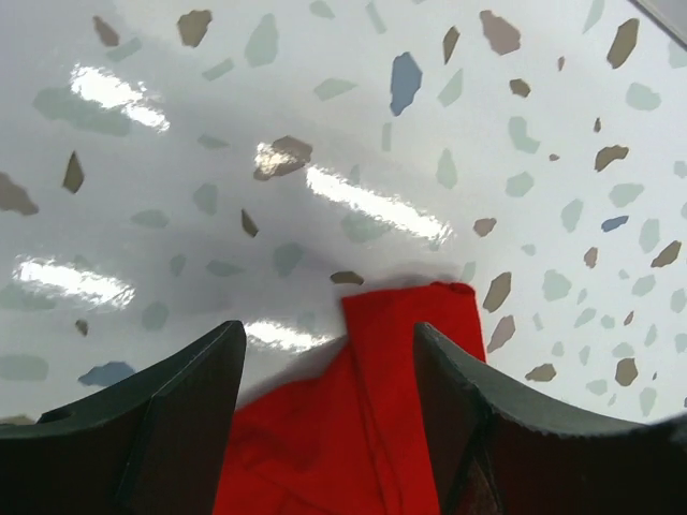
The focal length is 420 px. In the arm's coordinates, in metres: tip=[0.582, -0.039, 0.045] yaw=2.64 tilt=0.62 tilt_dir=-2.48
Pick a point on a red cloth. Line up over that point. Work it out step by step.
Red cloth: pixel (333, 444)
Spot straight below the gripper: (313, 305)
Gap right in the picture ≈ 0.007 m
Gap up in the picture ≈ -0.066 m
Picture right, in the arm's axes = (cos(yaw), sin(yaw)) = (cos(2.64), sin(2.64)) = (-0.877, 0.481)
Picture up, in the arm's axes = (-sin(yaw), cos(yaw)) = (-0.481, -0.877)
Move = gap right × picture right + gap up × picture up = 0.007 × (-0.877, 0.481) + (-0.066) × (-0.481, -0.877) = (0.026, 0.061) m
New position = tip + move = (0.582, -0.039) + (0.026, 0.061) = (0.608, 0.022) m
Distance to move = √(0.026² + 0.061²) = 0.066 m
Lined up before moving (within 0.02 m)? 0.066 ≥ 0.02, so no
